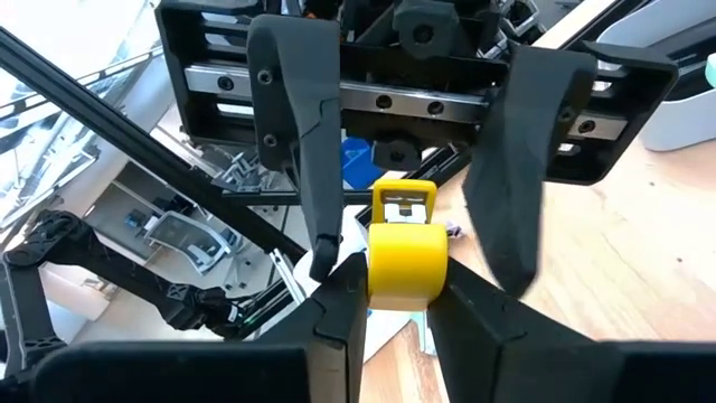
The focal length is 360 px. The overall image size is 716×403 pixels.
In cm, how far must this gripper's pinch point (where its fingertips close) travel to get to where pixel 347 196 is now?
47.9

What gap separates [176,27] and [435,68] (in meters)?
0.10

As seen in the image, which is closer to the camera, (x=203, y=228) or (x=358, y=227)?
(x=358, y=227)

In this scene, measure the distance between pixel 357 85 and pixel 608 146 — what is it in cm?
10.9

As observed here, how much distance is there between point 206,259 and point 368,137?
3.52 meters

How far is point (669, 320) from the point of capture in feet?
0.85

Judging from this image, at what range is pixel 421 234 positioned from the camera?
0.08 m

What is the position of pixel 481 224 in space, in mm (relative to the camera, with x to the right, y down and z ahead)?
(37, 6, 109)

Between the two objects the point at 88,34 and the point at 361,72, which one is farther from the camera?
the point at 88,34

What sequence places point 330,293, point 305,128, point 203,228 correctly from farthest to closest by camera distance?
point 203,228
point 305,128
point 330,293

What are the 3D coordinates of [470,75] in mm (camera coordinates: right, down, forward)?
(42, -49, 138)

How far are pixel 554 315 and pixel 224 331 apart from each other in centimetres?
64.0

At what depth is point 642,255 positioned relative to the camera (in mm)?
301

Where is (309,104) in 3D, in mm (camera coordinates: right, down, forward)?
(-15, -30, 108)

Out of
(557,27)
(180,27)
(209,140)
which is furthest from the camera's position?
(557,27)

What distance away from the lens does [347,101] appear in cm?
13.9

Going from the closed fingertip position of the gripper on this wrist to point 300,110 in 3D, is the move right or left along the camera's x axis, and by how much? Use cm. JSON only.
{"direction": "left", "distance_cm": 2.8}

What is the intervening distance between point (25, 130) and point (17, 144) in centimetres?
17.3

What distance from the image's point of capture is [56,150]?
393.0 cm

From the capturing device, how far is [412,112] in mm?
141

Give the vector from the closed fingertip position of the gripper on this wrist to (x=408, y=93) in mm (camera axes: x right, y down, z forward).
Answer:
(8, -60, 28)

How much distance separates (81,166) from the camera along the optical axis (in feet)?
13.37

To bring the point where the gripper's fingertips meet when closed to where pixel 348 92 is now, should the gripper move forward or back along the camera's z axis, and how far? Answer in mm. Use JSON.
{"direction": "forward", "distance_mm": 27}

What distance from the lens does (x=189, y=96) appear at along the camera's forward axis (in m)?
0.14

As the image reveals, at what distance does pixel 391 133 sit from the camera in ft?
0.51

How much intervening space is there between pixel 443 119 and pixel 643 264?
0.27 m

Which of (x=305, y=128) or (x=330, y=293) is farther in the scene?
(x=305, y=128)
